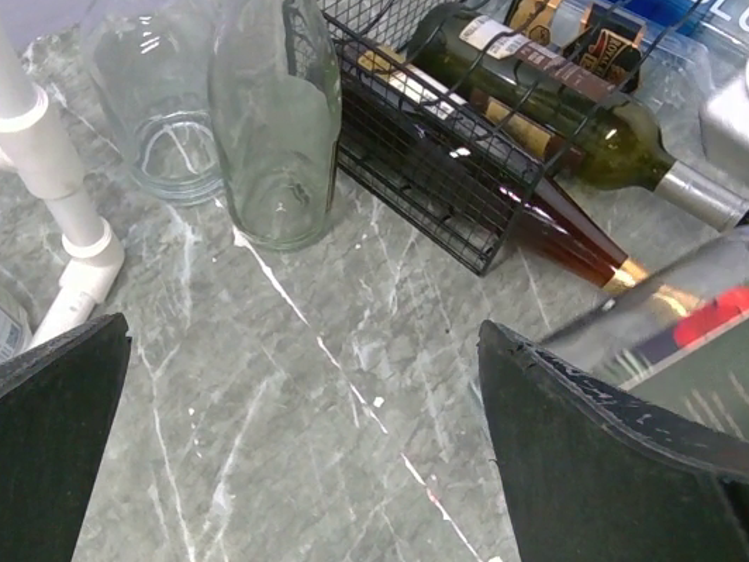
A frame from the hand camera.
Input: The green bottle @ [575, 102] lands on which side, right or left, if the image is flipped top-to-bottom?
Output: right
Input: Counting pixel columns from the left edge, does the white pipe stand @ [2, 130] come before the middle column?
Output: yes
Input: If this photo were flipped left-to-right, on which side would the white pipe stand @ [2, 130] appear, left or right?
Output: right
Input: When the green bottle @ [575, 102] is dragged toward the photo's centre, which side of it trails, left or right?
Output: right
